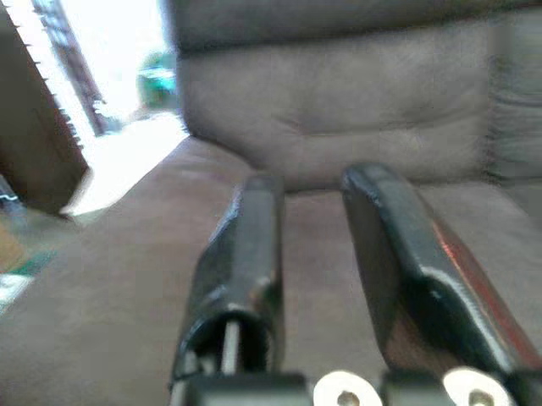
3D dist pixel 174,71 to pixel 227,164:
0.261 meters.
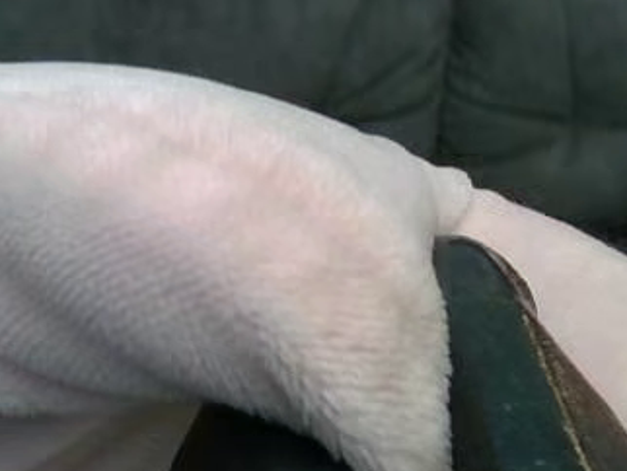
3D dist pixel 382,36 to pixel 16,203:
0.879 meters.
